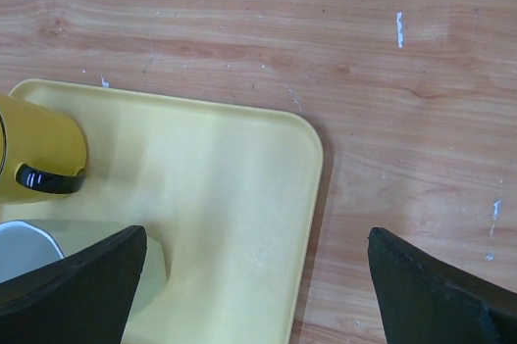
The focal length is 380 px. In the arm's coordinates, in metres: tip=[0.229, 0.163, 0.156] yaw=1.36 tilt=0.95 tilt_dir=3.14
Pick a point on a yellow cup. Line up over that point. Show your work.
Yellow cup: at (23, 148)
Spot straight below the gripper: (313, 223)
Error right in the picture ≈ -0.199 m
Error up in the picture ≈ 0.054 m
Picture right, in the arm's axes = (cos(yaw), sin(yaw)) = (cos(1.36), sin(1.36)) = (0.209, 0.978)
Picture up, in the arm's axes = (-sin(yaw), cos(yaw)) = (-0.978, 0.209)
Move = error right × picture right + error up × picture up = -0.199 × (0.209, 0.978) + 0.054 × (-0.978, 0.209) = (-0.094, -0.183) m
Target = tip + move = (0.229, 0.163) + (-0.094, -0.183) = (0.135, -0.020) m
Distance to move = √((-0.094)² + (-0.183)²) = 0.206 m
Lined up already (within 0.02 m)? 0.206 ≥ 0.02, so no
